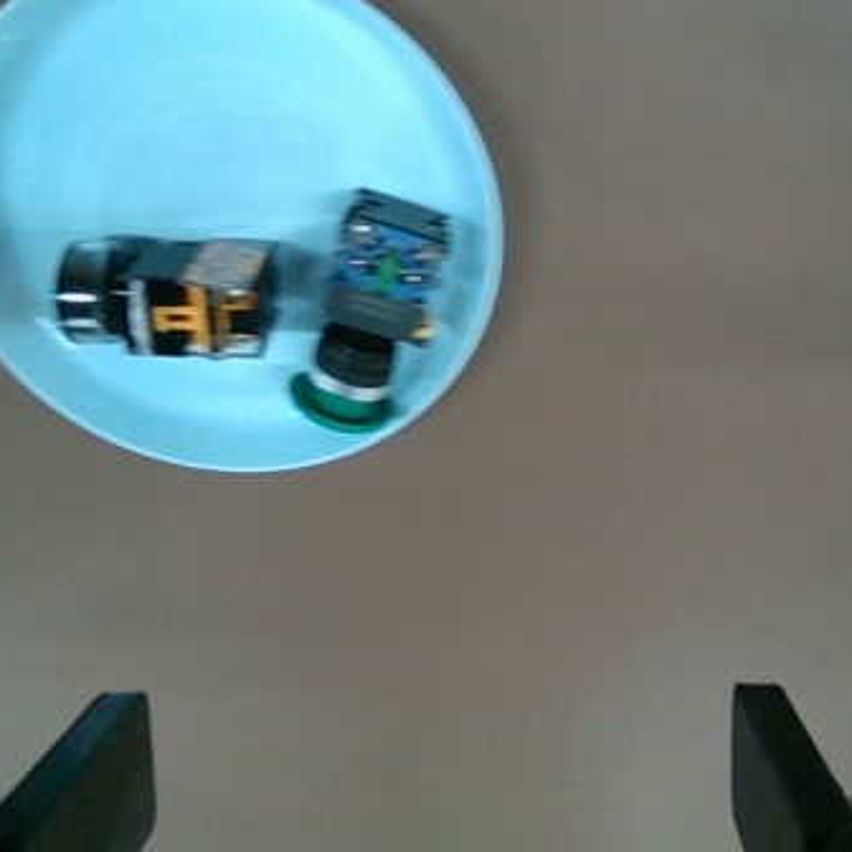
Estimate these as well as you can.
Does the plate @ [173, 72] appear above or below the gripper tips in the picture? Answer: above
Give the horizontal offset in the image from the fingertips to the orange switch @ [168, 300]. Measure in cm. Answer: left: 9.9 cm
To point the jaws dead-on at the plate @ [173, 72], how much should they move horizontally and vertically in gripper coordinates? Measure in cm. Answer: left: 9.8 cm / up: 13.3 cm
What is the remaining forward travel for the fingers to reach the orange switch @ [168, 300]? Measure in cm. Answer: 15.6 cm
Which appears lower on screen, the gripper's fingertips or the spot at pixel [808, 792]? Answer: the spot at pixel [808, 792]
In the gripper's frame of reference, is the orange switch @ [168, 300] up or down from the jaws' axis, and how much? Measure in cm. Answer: up: 6.0 cm
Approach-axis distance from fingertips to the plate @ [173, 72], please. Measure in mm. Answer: 164 mm
